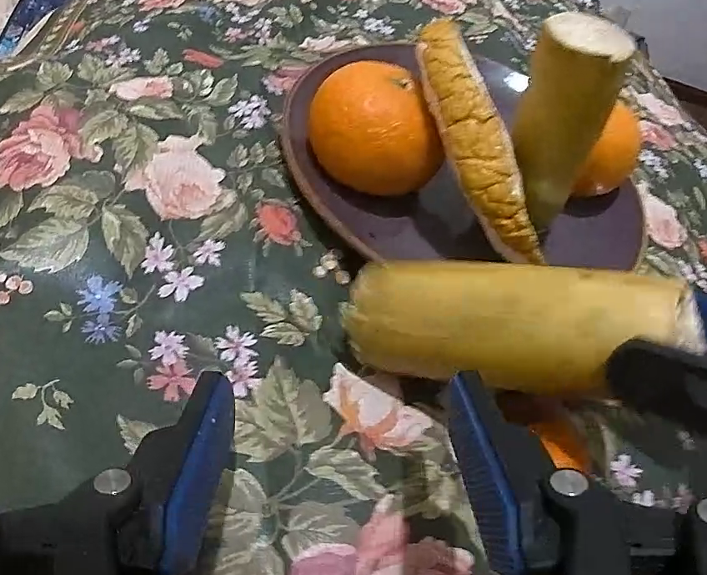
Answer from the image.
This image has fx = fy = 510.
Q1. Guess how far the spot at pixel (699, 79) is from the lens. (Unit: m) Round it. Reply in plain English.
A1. The distance between the lens and the spot at pixel (699, 79) is 1.71 m.

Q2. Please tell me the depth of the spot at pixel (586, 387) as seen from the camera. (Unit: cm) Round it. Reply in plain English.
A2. The distance from the camera to the spot at pixel (586, 387) is 13 cm.

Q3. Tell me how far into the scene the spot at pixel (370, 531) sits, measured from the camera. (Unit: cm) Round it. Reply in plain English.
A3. In this image, the depth of the spot at pixel (370, 531) is roughly 14 cm.

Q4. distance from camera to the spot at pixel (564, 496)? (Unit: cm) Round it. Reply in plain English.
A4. Relative to the camera, the spot at pixel (564, 496) sits at a depth of 7 cm.

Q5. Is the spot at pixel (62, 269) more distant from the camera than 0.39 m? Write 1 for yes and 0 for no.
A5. 0

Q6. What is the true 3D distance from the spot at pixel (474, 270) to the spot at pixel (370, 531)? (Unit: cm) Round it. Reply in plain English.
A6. Taking depth into account, the spot at pixel (474, 270) and the spot at pixel (370, 531) are 8 cm apart.

